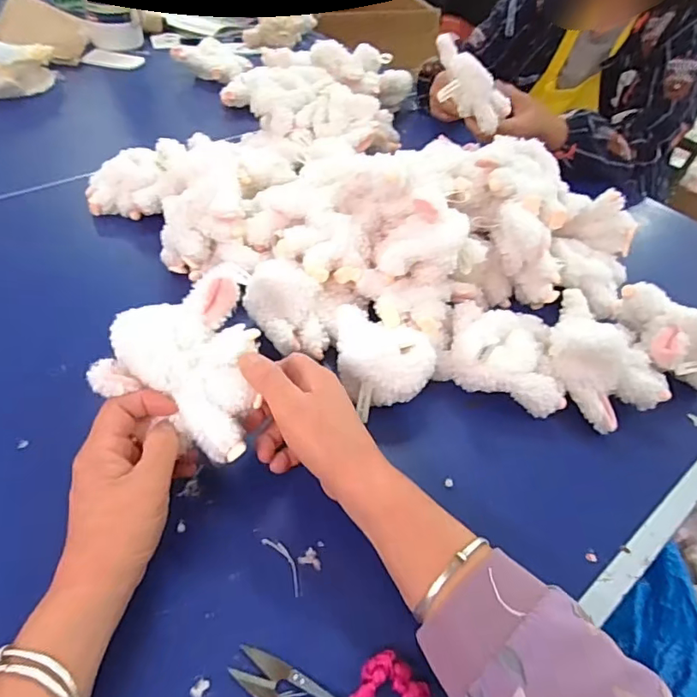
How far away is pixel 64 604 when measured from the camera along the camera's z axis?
29.4 cm

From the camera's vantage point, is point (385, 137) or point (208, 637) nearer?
point (208, 637)

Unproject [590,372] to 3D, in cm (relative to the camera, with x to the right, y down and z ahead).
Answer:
(22.0, 2.2, 46.8)

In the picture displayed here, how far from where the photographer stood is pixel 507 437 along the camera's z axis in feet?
1.497

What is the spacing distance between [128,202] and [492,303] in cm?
44.6

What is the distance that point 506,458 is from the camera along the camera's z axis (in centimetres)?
44.4

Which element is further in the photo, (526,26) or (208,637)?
(526,26)

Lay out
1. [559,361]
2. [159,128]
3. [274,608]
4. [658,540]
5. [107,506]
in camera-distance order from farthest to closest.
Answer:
[159,128]
[559,361]
[658,540]
[274,608]
[107,506]

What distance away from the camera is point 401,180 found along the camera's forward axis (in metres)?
0.480

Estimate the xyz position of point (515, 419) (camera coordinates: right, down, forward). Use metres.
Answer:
(0.153, 0.064, 0.469)

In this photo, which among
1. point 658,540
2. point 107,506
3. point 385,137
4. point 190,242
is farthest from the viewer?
point 385,137

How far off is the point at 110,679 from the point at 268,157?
1.765 feet

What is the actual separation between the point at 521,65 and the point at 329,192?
673 millimetres

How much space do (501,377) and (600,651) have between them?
0.223 metres

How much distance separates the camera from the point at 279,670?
0.323 meters

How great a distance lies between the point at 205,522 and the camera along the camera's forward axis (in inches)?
15.14

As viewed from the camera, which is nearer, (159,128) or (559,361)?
(559,361)

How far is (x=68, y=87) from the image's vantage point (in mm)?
873

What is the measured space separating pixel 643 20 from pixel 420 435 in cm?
81.2

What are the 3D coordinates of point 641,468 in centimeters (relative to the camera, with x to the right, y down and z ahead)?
(25.8, 10.6, 45.2)

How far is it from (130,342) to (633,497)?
421 mm

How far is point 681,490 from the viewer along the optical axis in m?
0.435

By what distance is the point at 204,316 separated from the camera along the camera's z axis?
1.283 feet
